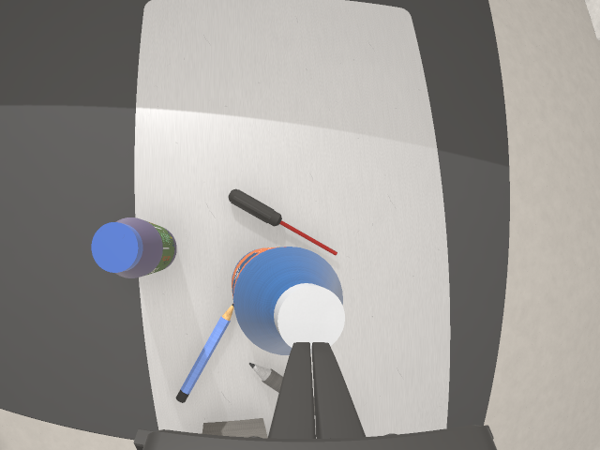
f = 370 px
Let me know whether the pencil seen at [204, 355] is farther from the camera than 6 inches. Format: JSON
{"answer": true}

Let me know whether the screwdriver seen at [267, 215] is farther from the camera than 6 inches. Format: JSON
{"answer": true}

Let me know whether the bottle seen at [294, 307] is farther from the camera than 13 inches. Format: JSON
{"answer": false}

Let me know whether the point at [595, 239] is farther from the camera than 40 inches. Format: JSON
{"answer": true}

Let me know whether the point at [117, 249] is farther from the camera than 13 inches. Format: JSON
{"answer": false}

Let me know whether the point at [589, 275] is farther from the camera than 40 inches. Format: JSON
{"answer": true}

